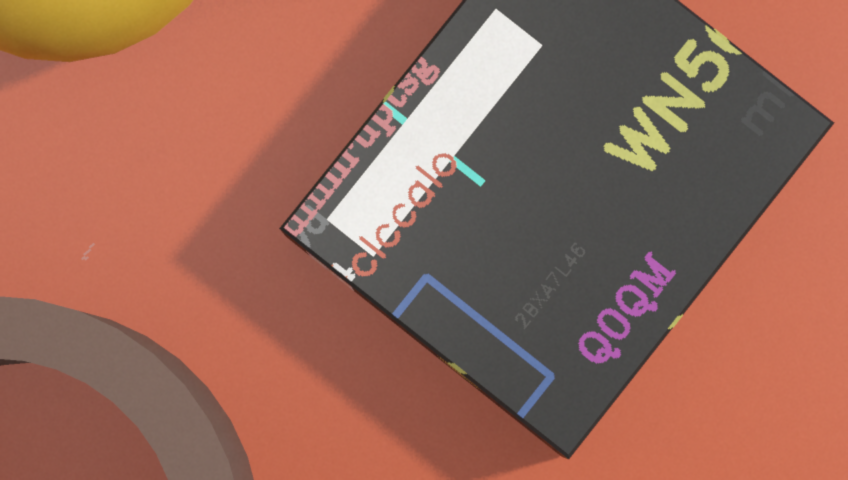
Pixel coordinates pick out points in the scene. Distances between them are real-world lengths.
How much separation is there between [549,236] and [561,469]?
5.6 cm

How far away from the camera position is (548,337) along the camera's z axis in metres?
0.476

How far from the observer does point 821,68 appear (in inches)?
19.98

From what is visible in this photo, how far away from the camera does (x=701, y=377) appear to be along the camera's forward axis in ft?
1.649

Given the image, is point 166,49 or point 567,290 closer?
point 567,290

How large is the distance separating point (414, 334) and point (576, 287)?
3.5 centimetres

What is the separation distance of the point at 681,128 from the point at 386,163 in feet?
0.204

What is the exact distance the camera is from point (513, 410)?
47.5 cm

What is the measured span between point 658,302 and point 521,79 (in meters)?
0.055

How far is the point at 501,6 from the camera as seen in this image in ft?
1.579

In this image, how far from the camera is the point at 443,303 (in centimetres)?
47.7

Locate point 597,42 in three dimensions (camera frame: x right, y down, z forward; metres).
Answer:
(0.036, -0.041, 0.481)

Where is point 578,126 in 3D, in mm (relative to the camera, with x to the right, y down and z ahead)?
(32, -24, 479)

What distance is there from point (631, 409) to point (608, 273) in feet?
0.131

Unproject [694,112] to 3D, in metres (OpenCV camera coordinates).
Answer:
(0.057, -0.027, 0.480)

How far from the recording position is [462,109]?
480 millimetres

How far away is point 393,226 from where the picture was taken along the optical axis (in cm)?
47.8

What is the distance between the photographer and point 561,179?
1.570 ft

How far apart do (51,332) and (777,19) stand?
0.574 feet
